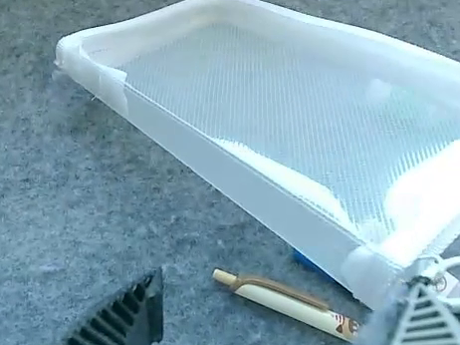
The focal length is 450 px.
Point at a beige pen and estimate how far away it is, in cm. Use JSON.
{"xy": [278, 296], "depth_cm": 23.5}
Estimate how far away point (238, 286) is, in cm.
24.1
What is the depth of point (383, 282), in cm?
14.3
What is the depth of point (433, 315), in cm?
9.9
